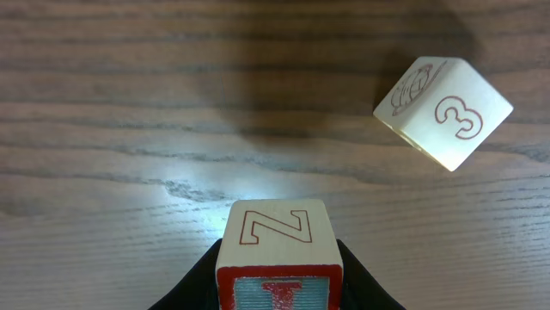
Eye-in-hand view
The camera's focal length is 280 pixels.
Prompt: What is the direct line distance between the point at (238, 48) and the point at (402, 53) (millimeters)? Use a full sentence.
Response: The point at (238, 48) and the point at (402, 53) sit about 69 mm from each other.

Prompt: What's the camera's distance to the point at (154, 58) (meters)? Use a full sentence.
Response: Along the camera's viewing axis, the point at (154, 58) is 0.114 m out.

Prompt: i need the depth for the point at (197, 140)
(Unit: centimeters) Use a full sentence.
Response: The range from the camera to the point at (197, 140) is 12.7 cm.

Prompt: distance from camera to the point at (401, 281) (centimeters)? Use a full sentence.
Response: In this image, the depth of the point at (401, 281) is roughly 16.1 cm.

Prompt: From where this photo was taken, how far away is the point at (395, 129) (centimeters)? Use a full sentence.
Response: Seen from the camera, the point at (395, 129) lies at a depth of 11.3 cm.

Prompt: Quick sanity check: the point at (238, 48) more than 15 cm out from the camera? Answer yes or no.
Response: No.

